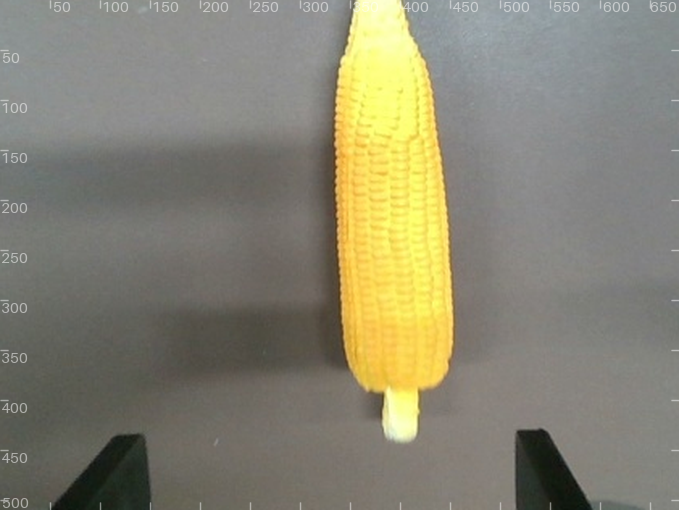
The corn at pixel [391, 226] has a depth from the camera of 26.0 cm.
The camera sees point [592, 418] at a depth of 32.3 cm.
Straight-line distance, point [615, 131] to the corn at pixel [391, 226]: 12.1 cm.
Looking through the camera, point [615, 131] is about 28.4 cm away.
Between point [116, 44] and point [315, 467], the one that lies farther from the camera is point [315, 467].
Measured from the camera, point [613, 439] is 32.5 cm away.
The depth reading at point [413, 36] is 27.8 cm.
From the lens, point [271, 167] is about 29.5 cm away.
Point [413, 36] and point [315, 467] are 22.3 cm apart.
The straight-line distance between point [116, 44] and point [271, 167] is 8.9 cm.
